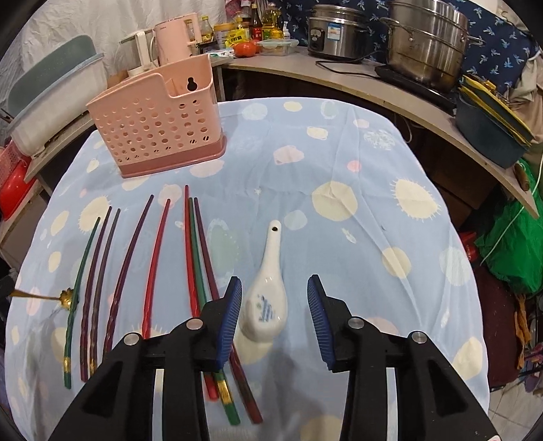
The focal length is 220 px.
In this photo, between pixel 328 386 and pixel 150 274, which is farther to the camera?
pixel 150 274

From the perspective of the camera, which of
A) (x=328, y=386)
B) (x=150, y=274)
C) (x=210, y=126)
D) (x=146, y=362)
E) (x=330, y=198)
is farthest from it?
(x=210, y=126)

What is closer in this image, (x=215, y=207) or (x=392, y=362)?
(x=392, y=362)

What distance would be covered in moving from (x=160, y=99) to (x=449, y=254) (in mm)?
379

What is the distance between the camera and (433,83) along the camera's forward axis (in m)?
0.425

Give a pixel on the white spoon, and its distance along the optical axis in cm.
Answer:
[264,292], 15.8 cm

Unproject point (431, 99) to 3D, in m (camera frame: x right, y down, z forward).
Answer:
(0.481, -0.375, 0.447)

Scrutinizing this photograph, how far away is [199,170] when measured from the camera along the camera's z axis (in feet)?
0.920

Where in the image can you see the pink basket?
(157, 117)

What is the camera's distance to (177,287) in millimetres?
184

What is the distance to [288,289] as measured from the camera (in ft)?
0.584

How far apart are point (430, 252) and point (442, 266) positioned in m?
0.021

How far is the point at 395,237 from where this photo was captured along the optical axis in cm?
19.7

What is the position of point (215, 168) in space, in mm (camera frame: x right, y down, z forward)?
(-75, -70, 281)

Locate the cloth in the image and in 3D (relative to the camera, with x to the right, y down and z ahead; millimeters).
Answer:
(360, 218), at (92, -2, 214)

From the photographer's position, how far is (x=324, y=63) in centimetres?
62.6

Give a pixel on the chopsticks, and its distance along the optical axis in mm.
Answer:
(154,260), 199 mm

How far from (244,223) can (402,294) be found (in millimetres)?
169

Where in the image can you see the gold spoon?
(45,296)

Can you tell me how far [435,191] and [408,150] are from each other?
0.087m

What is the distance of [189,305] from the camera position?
173 mm

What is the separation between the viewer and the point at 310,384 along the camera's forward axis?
0.420ft
